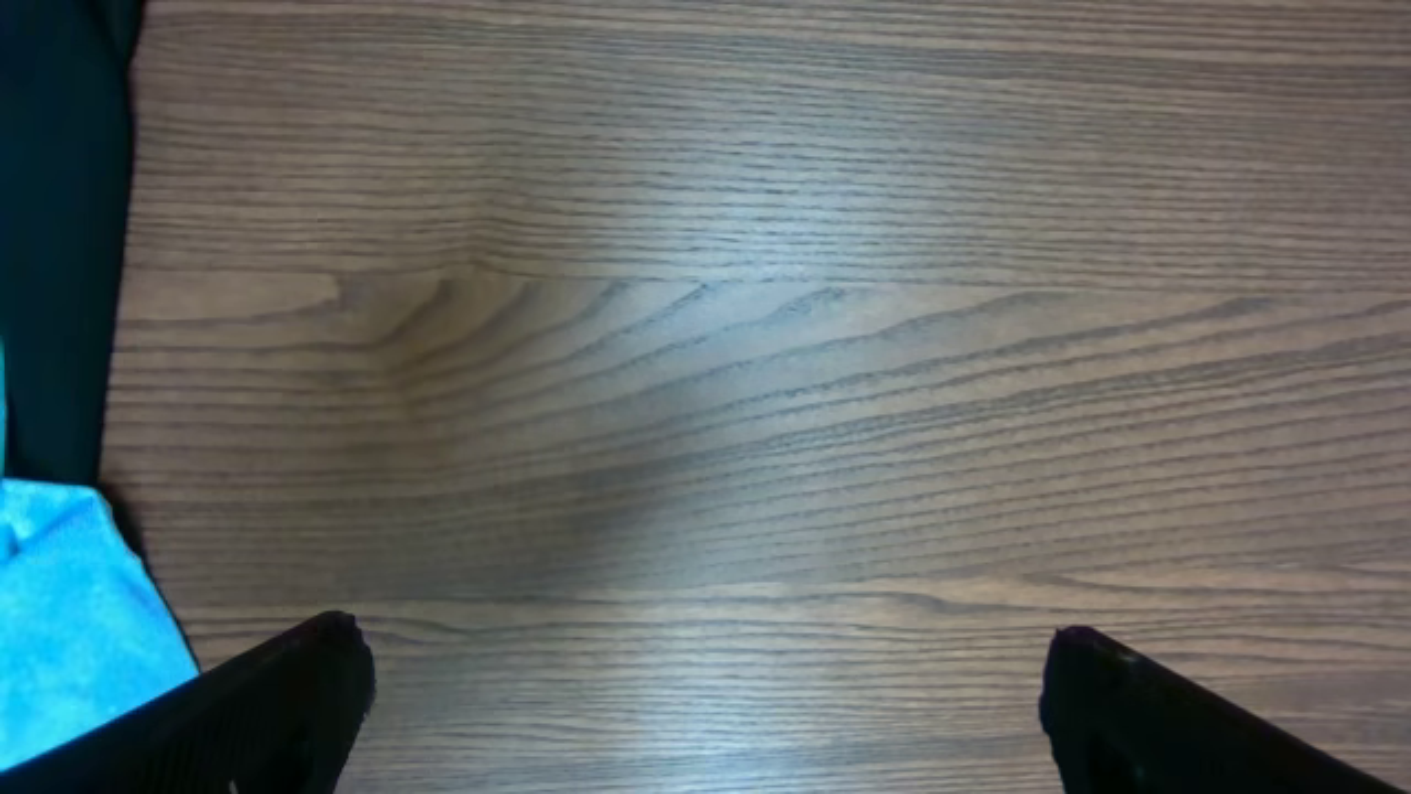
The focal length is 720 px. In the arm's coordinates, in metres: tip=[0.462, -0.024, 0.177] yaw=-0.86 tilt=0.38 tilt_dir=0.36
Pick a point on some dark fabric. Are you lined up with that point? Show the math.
Dark fabric: pixel (67, 36)
Where the gripper would land: (641, 438)
Gap right in the picture ≈ -0.178 m
Gap up in the picture ≈ 0.131 m
Picture right, in the arm's axes = (cos(yaw), sin(yaw)) = (cos(-0.86), sin(-0.86)) = (0.652, -0.758)
Picture up, in the arm's axes = (-sin(yaw), cos(yaw)) = (0.758, 0.652)
Move = gap right * picture right + gap up * picture up = -0.178 * (0.652, -0.758) + 0.131 * (0.758, 0.652) = (-0.017, 0.220) m
Target = tip + move = (0.462, -0.024) + (-0.017, 0.220) = (0.445, 0.196) m
Distance to move = sqrt((-0.017)^2 + 0.220^2) = 0.221 m
Lined up (within 0.02 m)? 0.221 >= 0.02, so no
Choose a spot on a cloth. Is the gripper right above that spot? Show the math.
Cloth: pixel (95, 653)
Where the gripper would land: (641, 438)
Gap right in the picture ≈ -0.193 m
Gap up in the picture ≈ -0.074 m
Picture right, in the arm's axes = (cos(yaw), sin(yaw)) = (cos(-0.86), sin(-0.86)) = (0.652, -0.758)
Picture up, in the arm's axes = (-sin(yaw), cos(yaw)) = (0.758, 0.652)
Move = gap right * picture right + gap up * picture up = -0.193 * (0.652, -0.758) + (-0.074) * (0.758, 0.652) = (-0.182, 0.098) m
Target = tip + move = (0.462, -0.024) + (-0.182, 0.098) = (0.280, 0.074) m
Distance to move = sqrt((-0.182)^2 + 0.098^2) = 0.207 m
Lined up (within 0.02 m)? 0.207 >= 0.02, so no
